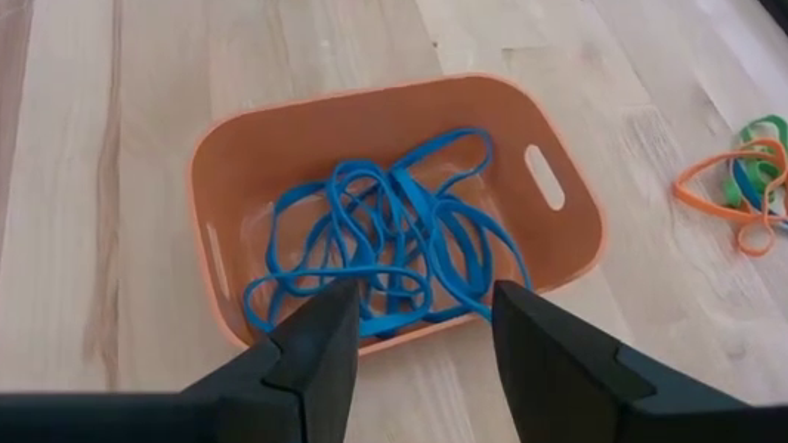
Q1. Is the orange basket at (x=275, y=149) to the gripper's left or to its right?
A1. left

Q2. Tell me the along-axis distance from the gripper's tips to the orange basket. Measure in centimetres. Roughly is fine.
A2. about 11 centimeters

